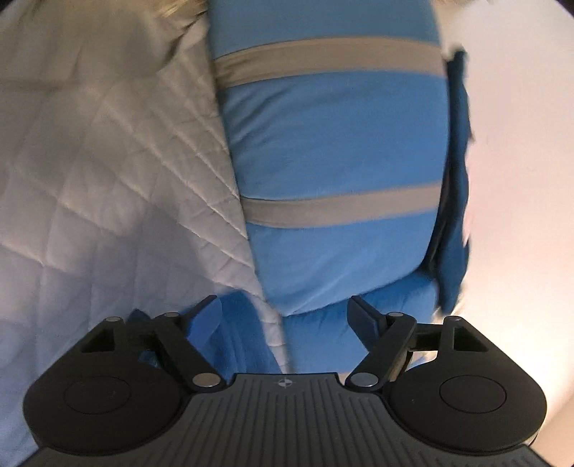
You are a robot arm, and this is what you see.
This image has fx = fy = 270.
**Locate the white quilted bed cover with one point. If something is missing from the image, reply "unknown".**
108,187

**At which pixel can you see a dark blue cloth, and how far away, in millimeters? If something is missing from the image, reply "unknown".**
456,180, 363 millimetres

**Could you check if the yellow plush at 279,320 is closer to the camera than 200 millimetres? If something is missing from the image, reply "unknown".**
unknown

